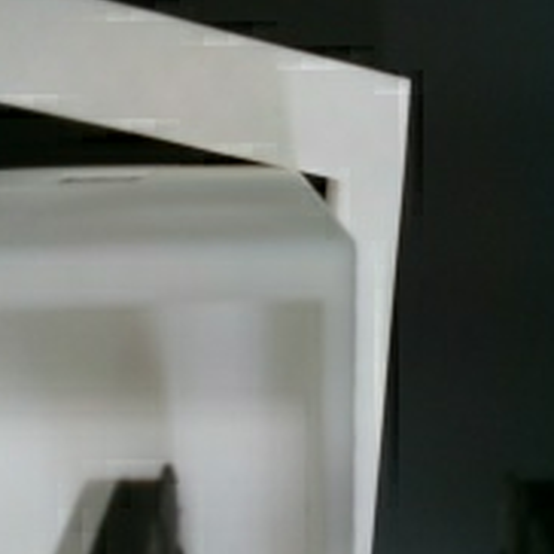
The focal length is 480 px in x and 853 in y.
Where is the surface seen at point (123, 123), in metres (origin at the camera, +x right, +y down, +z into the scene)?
(-0.045, -0.026, 0.145)

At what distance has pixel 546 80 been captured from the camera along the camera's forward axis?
175 millimetres

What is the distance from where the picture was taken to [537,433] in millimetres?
188

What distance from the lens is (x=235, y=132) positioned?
0.146 m

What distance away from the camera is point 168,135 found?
146 mm

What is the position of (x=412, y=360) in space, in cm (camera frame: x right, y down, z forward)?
(5.2, 1.8, 18.3)

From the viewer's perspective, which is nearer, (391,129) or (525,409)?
(391,129)

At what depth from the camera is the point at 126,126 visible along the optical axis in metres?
0.145

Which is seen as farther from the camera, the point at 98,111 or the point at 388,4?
the point at 388,4

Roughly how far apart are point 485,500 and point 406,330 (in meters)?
0.052

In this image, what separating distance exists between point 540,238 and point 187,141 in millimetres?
134

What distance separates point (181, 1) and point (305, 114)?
0.176ft

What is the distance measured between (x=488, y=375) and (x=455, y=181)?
4.6 cm

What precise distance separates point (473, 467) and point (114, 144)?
0.150 meters

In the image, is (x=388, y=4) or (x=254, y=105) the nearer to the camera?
(x=254, y=105)

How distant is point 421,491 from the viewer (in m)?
0.188

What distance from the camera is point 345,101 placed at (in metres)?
0.147

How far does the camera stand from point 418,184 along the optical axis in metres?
0.177

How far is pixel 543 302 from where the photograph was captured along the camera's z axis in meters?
0.184

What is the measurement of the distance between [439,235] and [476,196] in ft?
0.054

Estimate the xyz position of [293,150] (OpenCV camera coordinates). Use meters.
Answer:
(0.005, -0.022, 0.147)
